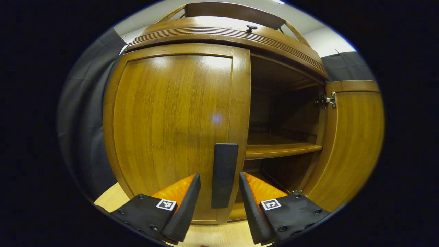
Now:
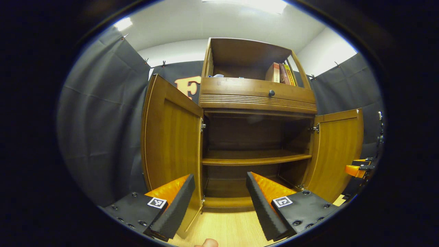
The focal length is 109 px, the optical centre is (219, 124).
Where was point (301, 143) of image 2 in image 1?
[302, 125]
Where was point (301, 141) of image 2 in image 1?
[303, 121]
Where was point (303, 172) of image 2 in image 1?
[303, 172]
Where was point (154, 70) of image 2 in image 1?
[129, 44]
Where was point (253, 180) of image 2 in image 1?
on the gripper
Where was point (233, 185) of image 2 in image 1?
hidden
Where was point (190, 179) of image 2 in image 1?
on the gripper
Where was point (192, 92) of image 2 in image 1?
hidden
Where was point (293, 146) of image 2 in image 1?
[288, 129]
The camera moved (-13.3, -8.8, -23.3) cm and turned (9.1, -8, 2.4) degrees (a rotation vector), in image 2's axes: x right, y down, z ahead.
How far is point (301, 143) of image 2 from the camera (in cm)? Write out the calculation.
Match in image 1: (302, 125)
Lens distortion: too large to triangulate
Estimated depth ≈ 50.8 cm
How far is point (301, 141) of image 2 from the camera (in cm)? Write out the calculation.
Match in image 1: (303, 121)
Lens distortion: too large to triangulate
Estimated depth ≈ 50.6 cm
